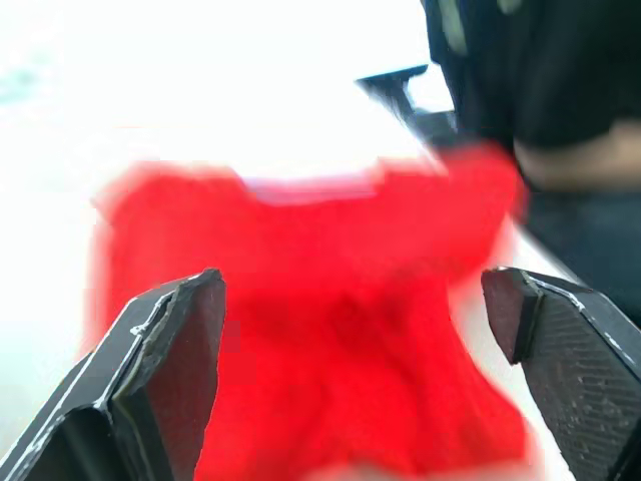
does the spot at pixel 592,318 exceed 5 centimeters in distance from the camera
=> yep
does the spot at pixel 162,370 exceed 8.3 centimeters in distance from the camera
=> nope
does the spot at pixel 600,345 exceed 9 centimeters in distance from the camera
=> nope
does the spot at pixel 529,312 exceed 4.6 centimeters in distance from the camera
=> yep
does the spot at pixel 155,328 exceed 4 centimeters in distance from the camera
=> yep
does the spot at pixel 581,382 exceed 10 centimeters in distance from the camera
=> nope
